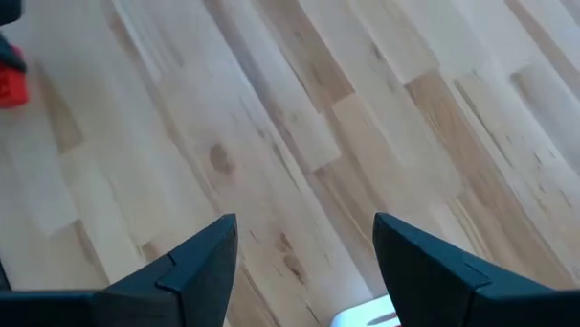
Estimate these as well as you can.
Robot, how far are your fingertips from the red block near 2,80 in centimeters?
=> It measures 37.9 cm.
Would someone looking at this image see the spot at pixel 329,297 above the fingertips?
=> No.
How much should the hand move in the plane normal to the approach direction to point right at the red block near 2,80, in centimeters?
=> Move 29.7 cm to the left and 3.5 cm up.
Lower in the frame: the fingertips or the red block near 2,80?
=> In the frame, the fingertips appear lower than the red block near 2,80.
